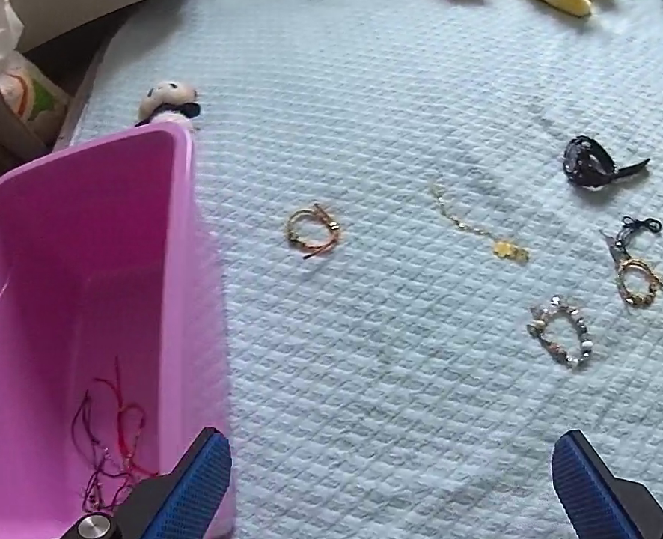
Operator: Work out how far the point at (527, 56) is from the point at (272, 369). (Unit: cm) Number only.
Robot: 60.1
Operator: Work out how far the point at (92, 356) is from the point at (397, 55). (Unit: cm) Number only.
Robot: 59.2
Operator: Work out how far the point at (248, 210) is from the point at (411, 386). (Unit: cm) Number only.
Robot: 27.7
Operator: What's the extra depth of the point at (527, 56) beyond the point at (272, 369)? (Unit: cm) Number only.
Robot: 18.3
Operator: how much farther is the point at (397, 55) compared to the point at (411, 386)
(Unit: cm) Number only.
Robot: 22.8
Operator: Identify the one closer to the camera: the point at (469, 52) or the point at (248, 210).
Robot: point at (248, 210)
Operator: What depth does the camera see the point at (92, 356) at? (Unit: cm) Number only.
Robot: 47.4
